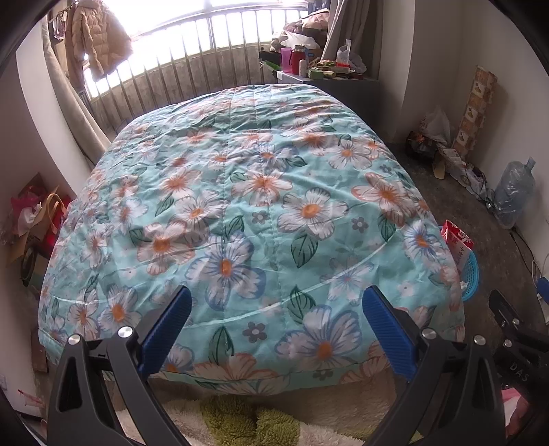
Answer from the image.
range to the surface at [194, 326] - 0.159m
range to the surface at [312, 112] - 0.352m
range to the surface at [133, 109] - 1.690m
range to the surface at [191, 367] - 0.145m
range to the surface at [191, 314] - 0.165m
